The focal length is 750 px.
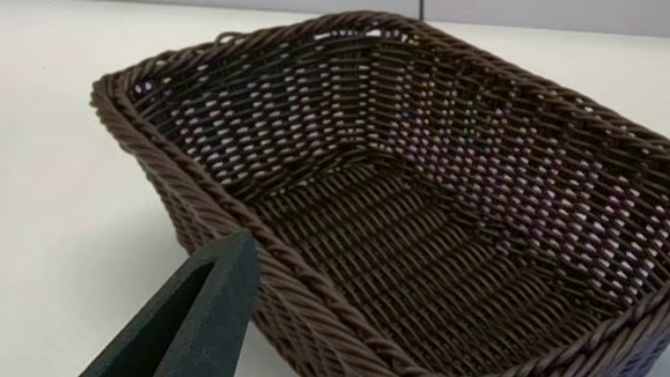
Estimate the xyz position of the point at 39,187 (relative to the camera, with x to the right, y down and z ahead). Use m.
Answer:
(-0.173, 0.002, 0.491)

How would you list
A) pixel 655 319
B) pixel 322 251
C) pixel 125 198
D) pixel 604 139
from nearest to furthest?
pixel 655 319 → pixel 604 139 → pixel 322 251 → pixel 125 198

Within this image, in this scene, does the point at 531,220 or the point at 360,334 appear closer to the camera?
the point at 360,334

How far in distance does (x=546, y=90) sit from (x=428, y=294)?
4.64 inches

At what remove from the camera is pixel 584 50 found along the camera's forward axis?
0.635 m

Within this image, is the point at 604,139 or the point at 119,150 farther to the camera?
the point at 119,150

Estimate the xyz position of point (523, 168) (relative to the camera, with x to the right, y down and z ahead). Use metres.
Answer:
(0.098, -0.011, 0.383)

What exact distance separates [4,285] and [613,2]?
52.3 cm

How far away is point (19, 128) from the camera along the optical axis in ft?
1.839

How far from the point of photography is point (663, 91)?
560mm

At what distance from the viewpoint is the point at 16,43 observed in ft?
2.268

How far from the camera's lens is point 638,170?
322 millimetres

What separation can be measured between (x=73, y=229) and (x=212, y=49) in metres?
0.131

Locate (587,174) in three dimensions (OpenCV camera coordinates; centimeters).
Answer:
(12.1, -0.8, 34.7)

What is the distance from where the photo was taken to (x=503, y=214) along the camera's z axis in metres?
0.399

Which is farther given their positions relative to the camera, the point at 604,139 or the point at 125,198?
the point at 125,198

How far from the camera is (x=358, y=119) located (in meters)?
0.482

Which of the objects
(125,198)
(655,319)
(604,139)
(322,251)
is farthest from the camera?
(125,198)

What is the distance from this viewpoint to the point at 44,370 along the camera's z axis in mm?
355

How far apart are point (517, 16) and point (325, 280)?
49.6cm

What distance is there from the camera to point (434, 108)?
0.439 metres

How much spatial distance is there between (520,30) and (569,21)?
4.6cm

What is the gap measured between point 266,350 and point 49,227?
0.169 meters
